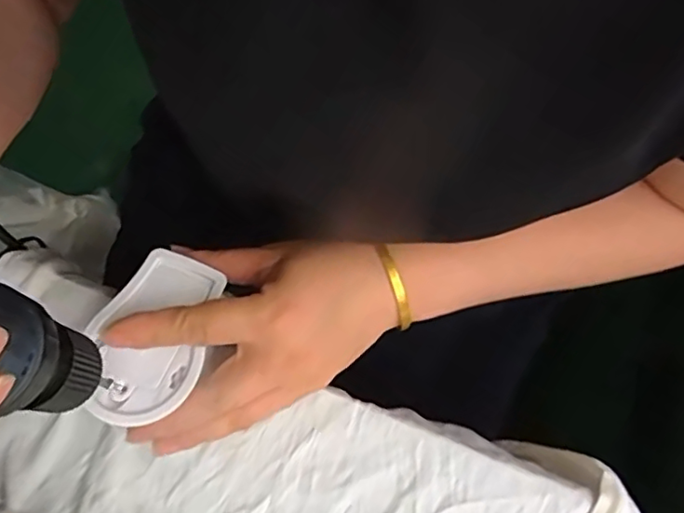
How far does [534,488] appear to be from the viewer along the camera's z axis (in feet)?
1.02

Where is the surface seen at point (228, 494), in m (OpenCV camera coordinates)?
(-0.062, 0.129, 0.315)

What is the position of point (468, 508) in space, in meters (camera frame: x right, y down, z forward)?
(0.067, 0.134, 0.310)

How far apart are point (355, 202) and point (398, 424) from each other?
13.5cm

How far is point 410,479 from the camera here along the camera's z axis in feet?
1.03

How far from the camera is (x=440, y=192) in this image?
0.805 feet

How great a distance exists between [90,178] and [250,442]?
33.0cm

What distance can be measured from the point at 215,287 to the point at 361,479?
0.13 metres

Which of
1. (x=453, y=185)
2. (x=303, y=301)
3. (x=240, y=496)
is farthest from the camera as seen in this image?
(x=240, y=496)

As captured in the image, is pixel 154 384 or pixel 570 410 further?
pixel 570 410

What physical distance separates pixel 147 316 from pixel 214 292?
0.04 m

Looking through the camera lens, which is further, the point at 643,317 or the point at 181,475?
the point at 643,317

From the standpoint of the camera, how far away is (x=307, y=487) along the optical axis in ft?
1.03

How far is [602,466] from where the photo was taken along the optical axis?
12.95 inches

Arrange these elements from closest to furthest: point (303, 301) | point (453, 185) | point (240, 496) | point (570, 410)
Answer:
point (453, 185), point (303, 301), point (240, 496), point (570, 410)

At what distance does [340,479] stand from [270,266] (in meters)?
0.12

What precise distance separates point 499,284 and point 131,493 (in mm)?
235

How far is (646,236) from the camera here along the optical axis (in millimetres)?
335

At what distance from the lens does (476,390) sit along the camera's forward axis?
59.3cm

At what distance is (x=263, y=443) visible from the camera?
0.32 m

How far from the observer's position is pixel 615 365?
20.37 inches

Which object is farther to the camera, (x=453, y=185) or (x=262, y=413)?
(x=262, y=413)

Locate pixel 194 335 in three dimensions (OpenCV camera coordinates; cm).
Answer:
(-7.1, 3.8, 27.9)
